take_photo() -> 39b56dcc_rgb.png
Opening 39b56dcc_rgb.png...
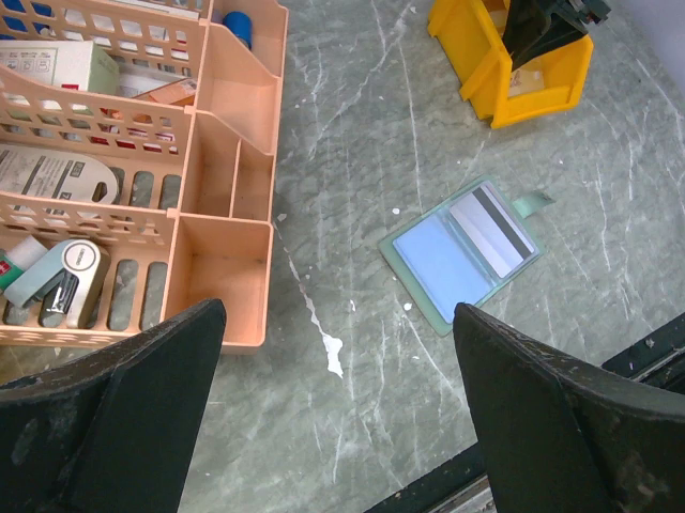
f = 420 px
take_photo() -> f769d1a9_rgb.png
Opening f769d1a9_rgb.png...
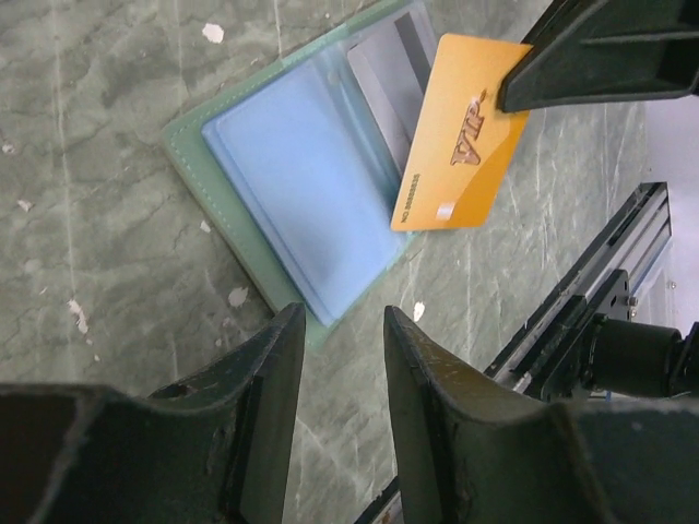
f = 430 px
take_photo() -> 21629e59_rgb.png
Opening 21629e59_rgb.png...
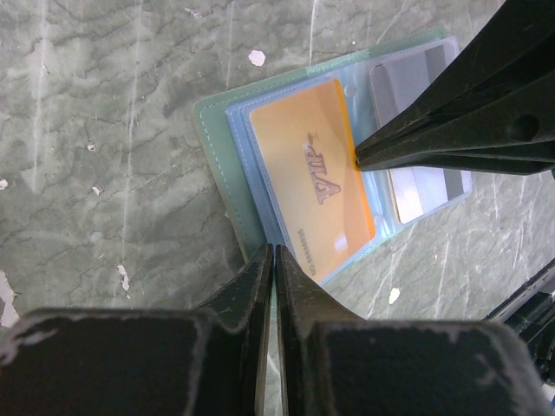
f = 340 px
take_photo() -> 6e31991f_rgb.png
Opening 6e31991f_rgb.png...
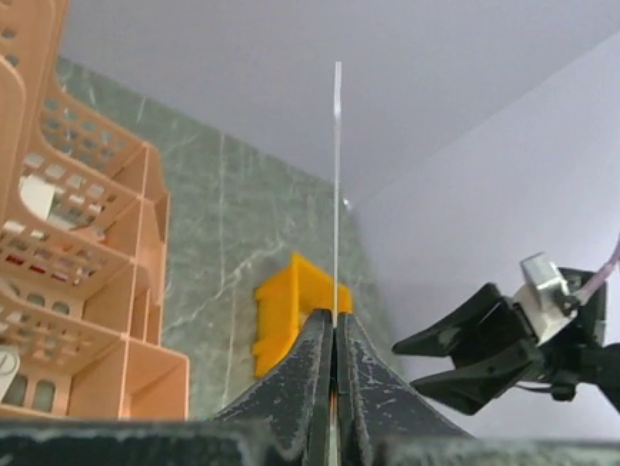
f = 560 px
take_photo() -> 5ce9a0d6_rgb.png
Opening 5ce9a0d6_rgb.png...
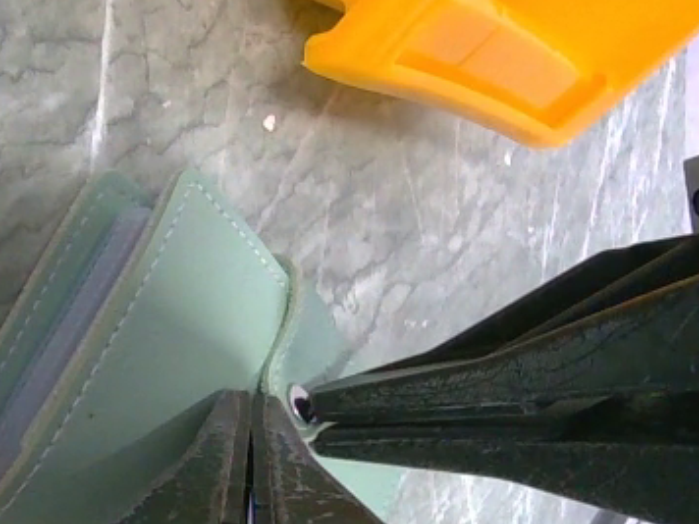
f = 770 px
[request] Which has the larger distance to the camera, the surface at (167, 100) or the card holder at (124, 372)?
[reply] surface at (167, 100)
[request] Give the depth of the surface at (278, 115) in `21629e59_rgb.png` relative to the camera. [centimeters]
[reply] 14.3
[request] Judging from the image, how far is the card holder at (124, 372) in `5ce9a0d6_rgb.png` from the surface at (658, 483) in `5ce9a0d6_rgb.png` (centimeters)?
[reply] 8.5
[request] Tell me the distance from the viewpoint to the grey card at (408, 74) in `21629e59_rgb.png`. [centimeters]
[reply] 17.2
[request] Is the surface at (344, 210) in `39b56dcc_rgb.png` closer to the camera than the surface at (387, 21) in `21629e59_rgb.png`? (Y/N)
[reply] N
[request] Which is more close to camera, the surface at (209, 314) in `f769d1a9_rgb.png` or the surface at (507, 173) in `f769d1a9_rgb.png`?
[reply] surface at (209, 314) in `f769d1a9_rgb.png`
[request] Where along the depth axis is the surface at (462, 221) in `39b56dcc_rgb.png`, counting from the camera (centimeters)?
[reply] 41.5
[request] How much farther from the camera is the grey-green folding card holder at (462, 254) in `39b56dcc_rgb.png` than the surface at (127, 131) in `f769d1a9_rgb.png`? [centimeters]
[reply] 27.4
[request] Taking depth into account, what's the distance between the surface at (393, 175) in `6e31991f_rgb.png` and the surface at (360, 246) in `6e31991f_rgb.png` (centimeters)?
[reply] 16.0
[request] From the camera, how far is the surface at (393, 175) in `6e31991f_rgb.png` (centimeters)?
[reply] 113.5
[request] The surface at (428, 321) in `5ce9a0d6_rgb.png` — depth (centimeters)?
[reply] 25.4
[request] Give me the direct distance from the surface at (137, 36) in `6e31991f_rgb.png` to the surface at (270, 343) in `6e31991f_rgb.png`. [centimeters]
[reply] 43.2
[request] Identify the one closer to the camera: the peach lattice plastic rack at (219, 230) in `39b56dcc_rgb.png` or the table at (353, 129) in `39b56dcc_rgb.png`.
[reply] peach lattice plastic rack
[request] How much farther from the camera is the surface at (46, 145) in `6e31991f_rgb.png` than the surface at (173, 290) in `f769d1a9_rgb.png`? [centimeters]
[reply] 35.6
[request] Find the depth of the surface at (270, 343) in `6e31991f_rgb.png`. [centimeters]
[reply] 67.0
